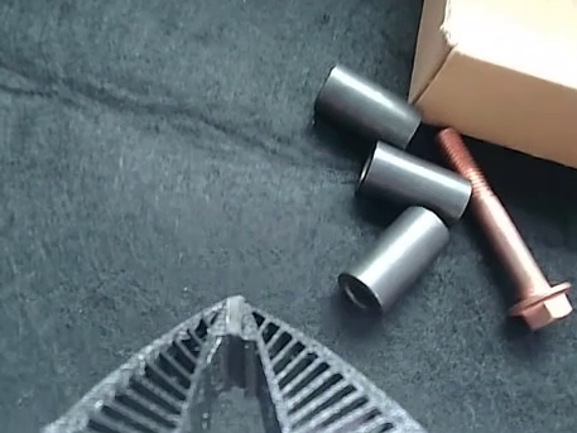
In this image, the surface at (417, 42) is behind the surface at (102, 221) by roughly 49 millimeters.
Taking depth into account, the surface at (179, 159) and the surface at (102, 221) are 30 millimeters apart.
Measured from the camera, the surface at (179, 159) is 179 millimeters away.
